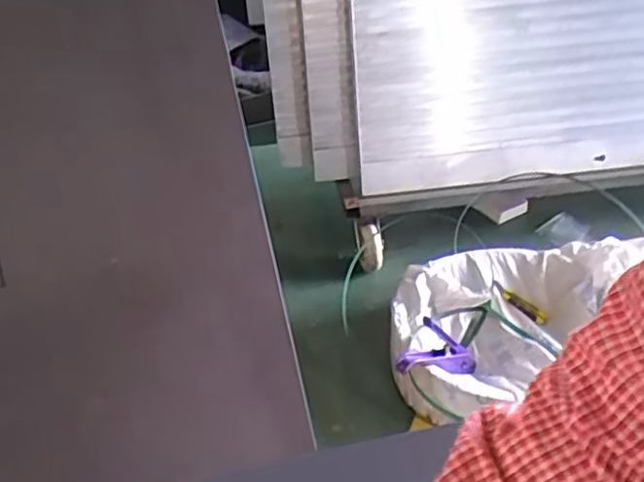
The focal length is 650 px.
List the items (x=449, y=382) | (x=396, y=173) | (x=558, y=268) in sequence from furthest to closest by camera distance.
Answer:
(x=396, y=173) → (x=558, y=268) → (x=449, y=382)

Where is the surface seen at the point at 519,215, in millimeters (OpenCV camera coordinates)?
(626, -82, 2051)

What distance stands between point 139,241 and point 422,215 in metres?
0.78

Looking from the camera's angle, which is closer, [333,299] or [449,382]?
[449,382]

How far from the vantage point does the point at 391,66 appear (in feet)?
5.68

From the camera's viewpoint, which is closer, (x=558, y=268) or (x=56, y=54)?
(x=56, y=54)

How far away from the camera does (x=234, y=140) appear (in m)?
1.92

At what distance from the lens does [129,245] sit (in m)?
1.74

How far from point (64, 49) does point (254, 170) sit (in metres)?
0.80

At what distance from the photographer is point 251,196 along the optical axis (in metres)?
2.00

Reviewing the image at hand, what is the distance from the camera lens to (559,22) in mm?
1691

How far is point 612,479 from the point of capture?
1.106 feet

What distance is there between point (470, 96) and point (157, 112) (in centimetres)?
84.3

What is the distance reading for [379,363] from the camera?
158.1 cm

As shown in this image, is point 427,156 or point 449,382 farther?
point 427,156

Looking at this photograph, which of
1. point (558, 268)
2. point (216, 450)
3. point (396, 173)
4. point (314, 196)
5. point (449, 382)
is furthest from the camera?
point (314, 196)

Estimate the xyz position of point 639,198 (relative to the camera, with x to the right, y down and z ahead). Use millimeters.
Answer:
(908, -121, 1854)

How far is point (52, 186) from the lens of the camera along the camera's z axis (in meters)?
1.48

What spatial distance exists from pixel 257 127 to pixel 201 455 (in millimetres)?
1067

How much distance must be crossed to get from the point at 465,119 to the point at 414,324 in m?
0.64

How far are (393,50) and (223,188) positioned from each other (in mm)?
626

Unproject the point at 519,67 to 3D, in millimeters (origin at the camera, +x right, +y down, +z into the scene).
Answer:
(537, -471, 1760)

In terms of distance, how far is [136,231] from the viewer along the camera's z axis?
5.713 feet
